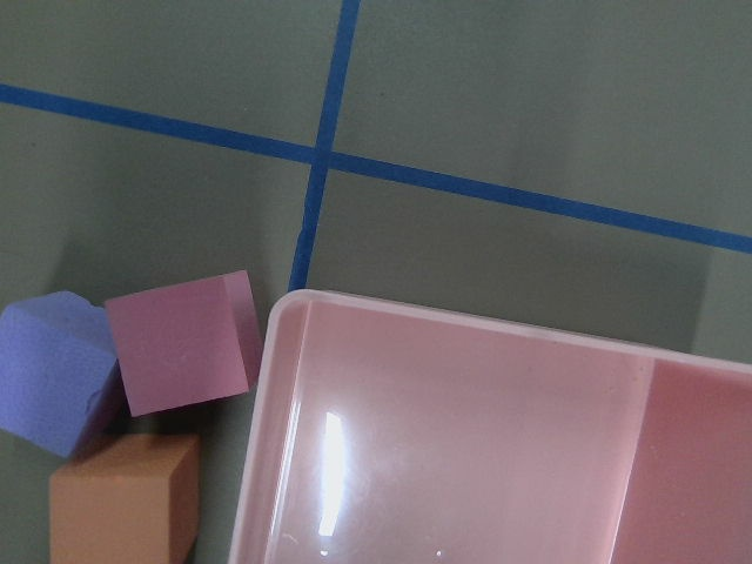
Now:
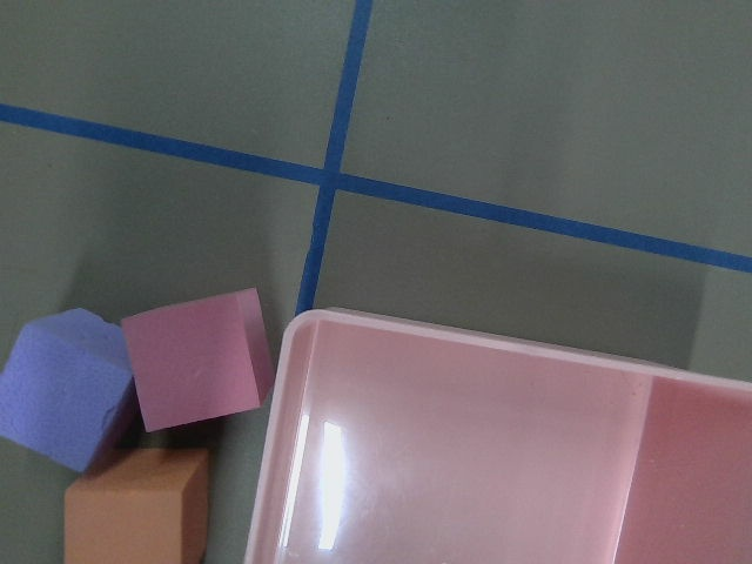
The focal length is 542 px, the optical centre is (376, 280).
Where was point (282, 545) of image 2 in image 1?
[274, 533]
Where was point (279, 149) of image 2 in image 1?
[269, 127]
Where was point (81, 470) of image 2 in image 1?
[65, 455]
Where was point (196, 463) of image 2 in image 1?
[186, 449]
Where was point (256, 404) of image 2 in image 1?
[245, 389]
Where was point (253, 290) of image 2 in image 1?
[243, 273]
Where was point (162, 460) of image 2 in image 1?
[151, 445]
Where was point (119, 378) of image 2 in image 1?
[103, 362]
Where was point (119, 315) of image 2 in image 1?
[104, 297]
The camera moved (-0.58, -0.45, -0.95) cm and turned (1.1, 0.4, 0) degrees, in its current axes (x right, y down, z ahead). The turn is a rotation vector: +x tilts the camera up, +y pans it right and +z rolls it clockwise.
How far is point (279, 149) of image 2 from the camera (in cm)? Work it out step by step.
Same point in image 1: (269, 127)
Lens distortion: small
With the camera's turn undone = (269, 127) rotated by (-1.1, -0.4, 0) degrees = (266, 138)
Parallax in x = 266 − 279 = -13 px
Pixels from centre = 266 − 376 = -110 px
Depth = (focal length × move right − pixels from centre × move ahead) ÷ parallax = (542 × (-0.58) − (-110) × (-0.95)) ÷ (-13) = (-314.36 − 104.5) ÷ (-13) = -418.86 ÷ (-13) = 32.2 cm
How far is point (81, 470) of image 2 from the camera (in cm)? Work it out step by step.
Same point in image 1: (65, 455)
Lens distortion: small
With the camera's turn undone = (65, 455) rotated by (-1.1, -0.4, 0) degrees = (58, 467)
Parallax in x = 58 − 81 = -23 px
Pixels from centre = 58 − 376 = -318 px
Depth = (focal length × move right − pixels from centre × move ahead) ÷ parallax = (542 × (-0.58) − (-318) × (-0.95)) ÷ (-23) = (-314.36 − 302.1) ÷ (-23) = -616.46 ÷ (-23) = 26.8 cm
